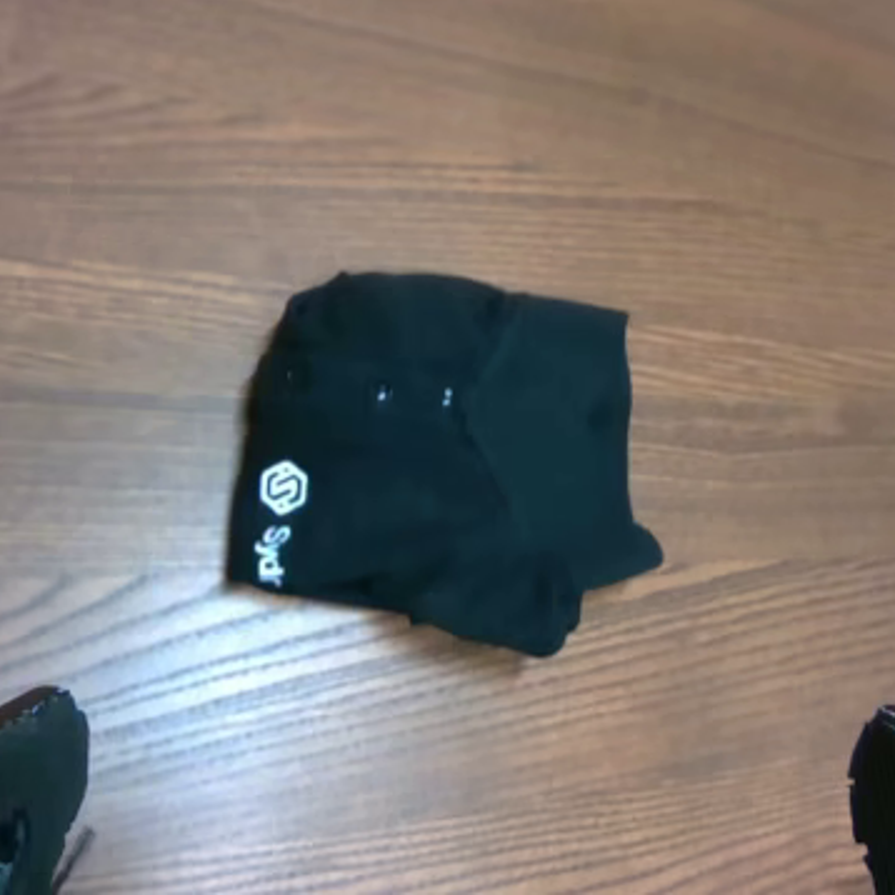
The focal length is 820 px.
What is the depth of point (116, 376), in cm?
40.0
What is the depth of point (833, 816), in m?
0.468
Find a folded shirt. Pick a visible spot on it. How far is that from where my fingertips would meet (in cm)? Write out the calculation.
Where the fingertips would meet: at (466, 734), depth ≈ 9.5 cm
Folded shirt: at (451, 458), depth ≈ 40.5 cm
Forward = object depth - fingertip depth = 40.5 - 9.5 = 31.0 cm
Right of the fingertips ≈ -1.1 cm
Down from the fingertips ≈ -2.8 cm
Total distance = √(forward² + right² + down²) = √(31.0² + (-1.1)² + (-2.8)²) = 31.1 cm
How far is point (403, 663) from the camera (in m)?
0.404
